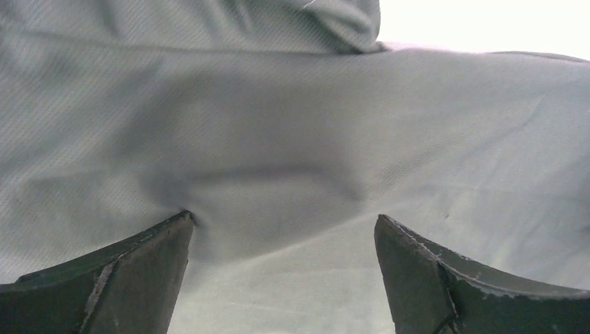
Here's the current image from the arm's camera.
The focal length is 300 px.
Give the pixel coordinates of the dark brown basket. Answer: I don't see any dark brown basket in this image.
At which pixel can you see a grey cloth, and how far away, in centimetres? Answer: (278, 161), 14.3cm
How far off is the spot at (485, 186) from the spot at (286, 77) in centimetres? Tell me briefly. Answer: It comes to 14.8cm.
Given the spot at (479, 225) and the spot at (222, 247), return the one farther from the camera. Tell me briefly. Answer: Probably the spot at (479, 225).
